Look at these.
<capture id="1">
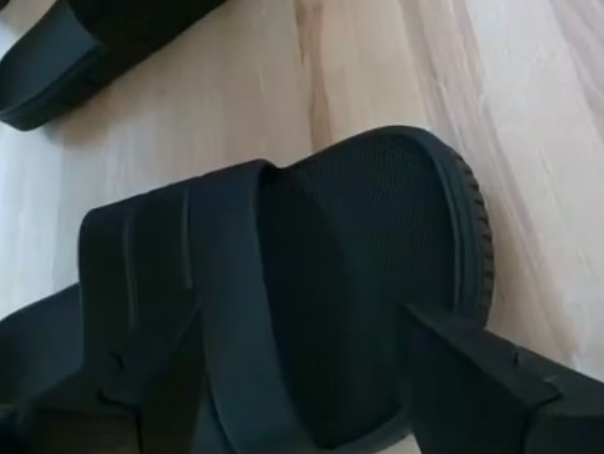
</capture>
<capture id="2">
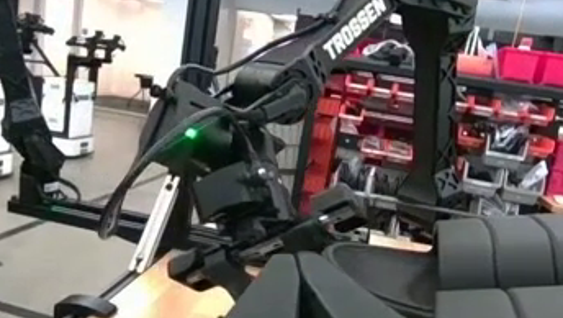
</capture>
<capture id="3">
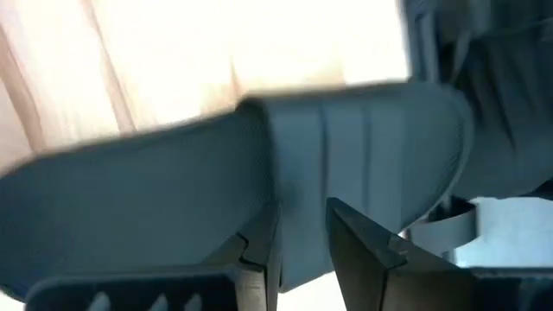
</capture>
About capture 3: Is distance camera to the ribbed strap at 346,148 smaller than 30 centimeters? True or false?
True
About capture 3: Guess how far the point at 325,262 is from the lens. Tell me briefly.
From the lens, the point at 325,262 is about 16.1 centimeters away.
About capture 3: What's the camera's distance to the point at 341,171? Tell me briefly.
The camera is separated from the point at 341,171 by 15.7 centimeters.
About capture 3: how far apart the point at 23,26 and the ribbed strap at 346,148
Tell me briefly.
distance from the point at 23,26 to the ribbed strap at 346,148 is roughly 17.6 centimeters
